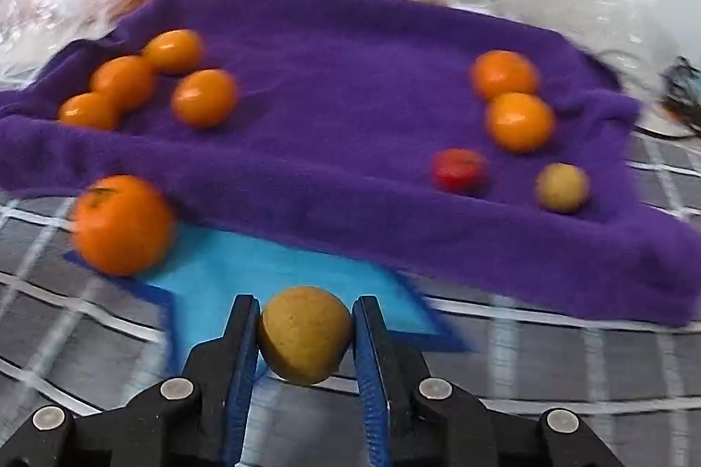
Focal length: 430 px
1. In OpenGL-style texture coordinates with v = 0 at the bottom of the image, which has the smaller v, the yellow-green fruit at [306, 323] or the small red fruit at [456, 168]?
the yellow-green fruit
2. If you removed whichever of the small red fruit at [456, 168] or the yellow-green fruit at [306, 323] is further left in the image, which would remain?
the small red fruit
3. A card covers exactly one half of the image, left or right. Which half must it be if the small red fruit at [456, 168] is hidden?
right
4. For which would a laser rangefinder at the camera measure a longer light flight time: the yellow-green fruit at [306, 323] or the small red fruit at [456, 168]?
the small red fruit
